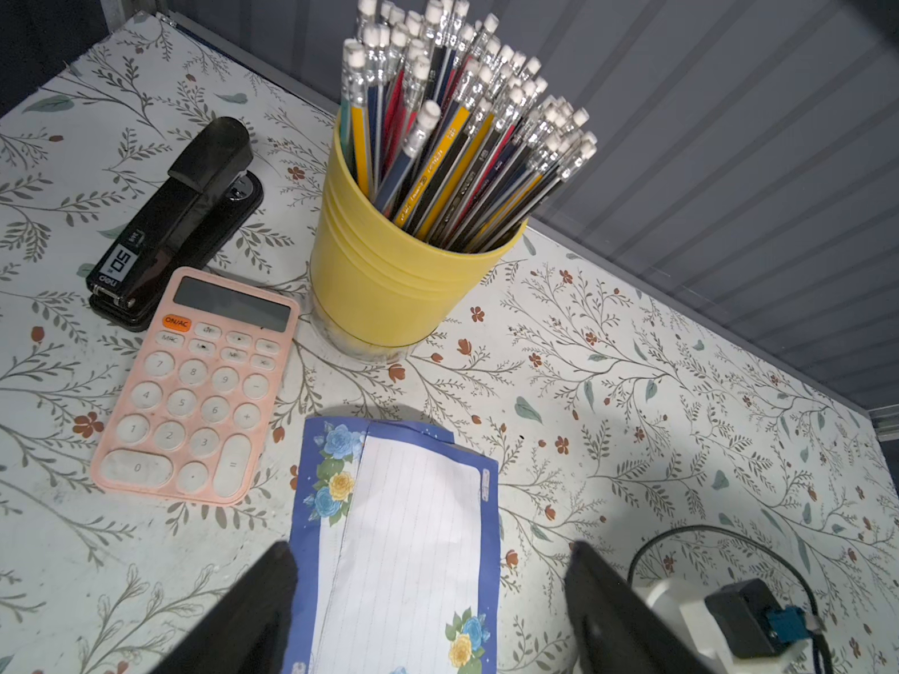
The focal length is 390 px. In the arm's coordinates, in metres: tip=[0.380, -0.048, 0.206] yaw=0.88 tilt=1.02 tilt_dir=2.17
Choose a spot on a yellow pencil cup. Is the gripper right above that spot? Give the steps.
Yellow pencil cup: pixel (389, 284)
Going straight down, the gripper lands at: (309, 560)
Error right in the image ~ 0.005 m
Error up in the image ~ 0.122 m
Image right, in the arm's axes = (cos(yaw), sin(yaw)) = (cos(0.88), sin(0.88)) = (0.637, 0.771)
Image up, in the arm's axes = (-sin(yaw), cos(yaw)) = (-0.771, 0.637)
Move = error right * image right + error up * image up = 0.005 * (0.637, 0.771) + 0.122 * (-0.771, 0.637) = (-0.091, 0.082) m
Goal = tip + move = (0.380, -0.048) + (-0.091, 0.082) = (0.289, 0.034) m
Distance to move = sqrt((-0.091)**2 + 0.082**2) = 0.122 m
Lined up (within 0.02 m)? 0.122 >= 0.02, so no
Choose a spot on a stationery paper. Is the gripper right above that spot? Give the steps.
Stationery paper: pixel (396, 496)
Going straight down, the gripper lands at: (309, 560)
Error right in the image ~ 0.054 m
Error up in the image ~ 0.038 m
Image right, in the arm's axes = (cos(yaw), sin(yaw)) = (cos(0.88), sin(0.88)) = (0.637, 0.771)
Image up, in the arm's axes = (-sin(yaw), cos(yaw)) = (-0.771, 0.637)
Move = error right * image right + error up * image up = 0.054 * (0.637, 0.771) + 0.038 * (-0.771, 0.637) = (0.005, 0.066) m
Goal = tip + move = (0.380, -0.048) + (0.005, 0.066) = (0.385, 0.018) m
Distance to move = sqrt(0.005**2 + 0.066**2) = 0.066 m
Lined up (within 0.02 m)? 0.066 >= 0.02, so no
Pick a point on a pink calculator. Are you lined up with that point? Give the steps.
Pink calculator: pixel (183, 438)
Going straight down, the gripper lands at: (309, 560)
Error right in the image ~ -0.086 m
Error up in the image ~ 0.061 m
Image right, in the arm's axes = (cos(yaw), sin(yaw)) = (cos(0.88), sin(0.88)) = (0.637, 0.771)
Image up, in the arm's axes = (-sin(yaw), cos(yaw)) = (-0.771, 0.637)
Move = error right * image right + error up * image up = -0.086 * (0.637, 0.771) + 0.061 * (-0.771, 0.637) = (-0.102, -0.027) m
Goal = tip + move = (0.380, -0.048) + (-0.102, -0.027) = (0.278, -0.075) m
Distance to move = sqrt((-0.102)**2 + (-0.027)**2) = 0.106 m
Lined up (within 0.02 m)? 0.106 >= 0.02, so no
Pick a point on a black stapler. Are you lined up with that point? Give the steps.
Black stapler: pixel (179, 229)
Going straight down, the gripper lands at: (309, 560)
Error right in the image ~ -0.116 m
Error up in the image ~ 0.181 m
Image right, in the arm's axes = (cos(yaw), sin(yaw)) = (cos(0.88), sin(0.88)) = (0.637, 0.771)
Image up, in the arm's axes = (-sin(yaw), cos(yaw)) = (-0.771, 0.637)
Move = error right * image right + error up * image up = -0.116 * (0.637, 0.771) + 0.181 * (-0.771, 0.637) = (-0.213, 0.026) m
Goal = tip + move = (0.380, -0.048) + (-0.213, 0.026) = (0.167, -0.022) m
Distance to move = sqrt((-0.213)**2 + 0.026**2) = 0.215 m
Lined up (within 0.02 m)? 0.215 >= 0.02, so no
